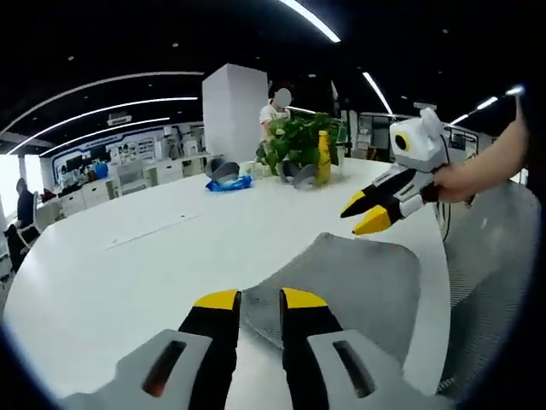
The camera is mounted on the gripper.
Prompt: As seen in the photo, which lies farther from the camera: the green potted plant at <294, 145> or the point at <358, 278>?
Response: The green potted plant.

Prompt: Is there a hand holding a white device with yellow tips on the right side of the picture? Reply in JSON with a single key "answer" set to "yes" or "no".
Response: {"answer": "yes"}

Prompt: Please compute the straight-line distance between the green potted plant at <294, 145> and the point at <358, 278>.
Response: 0.587 m.

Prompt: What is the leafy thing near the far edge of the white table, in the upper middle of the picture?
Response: It is a green plant.

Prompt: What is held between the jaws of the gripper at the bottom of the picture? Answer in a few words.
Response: Nothing, the jaws are open.

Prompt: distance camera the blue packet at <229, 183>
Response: 0.663 m.

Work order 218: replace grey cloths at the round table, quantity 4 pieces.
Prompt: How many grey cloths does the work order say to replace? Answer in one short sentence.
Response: The work order says to replace 4 pieces.

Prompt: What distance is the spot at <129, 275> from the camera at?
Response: 0.223 m.

